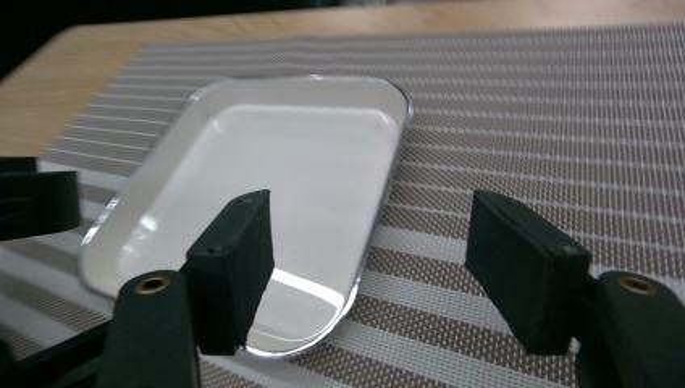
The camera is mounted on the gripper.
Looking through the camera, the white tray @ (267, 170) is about 20 cm away.
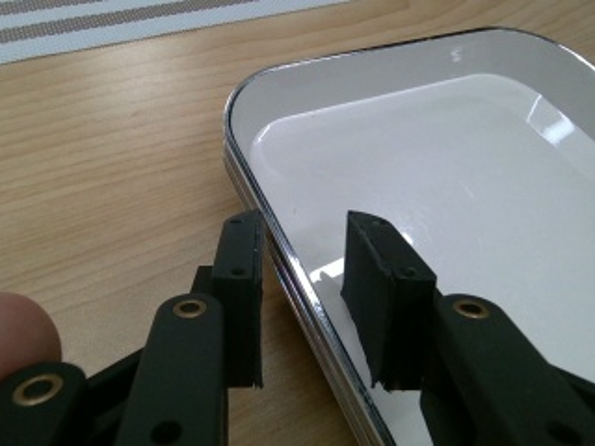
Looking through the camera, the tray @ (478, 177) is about 16 cm away.
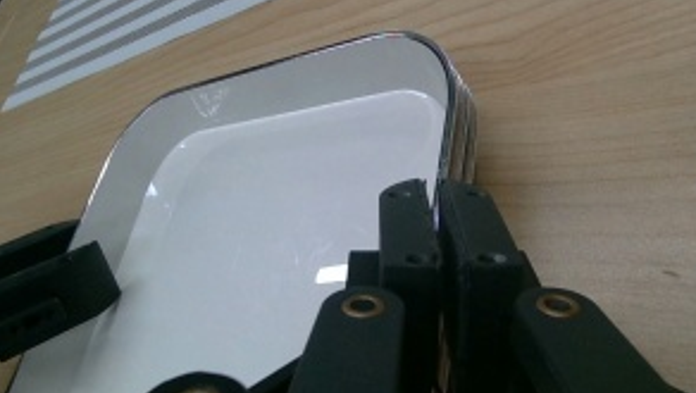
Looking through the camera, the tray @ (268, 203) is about 18 cm away.
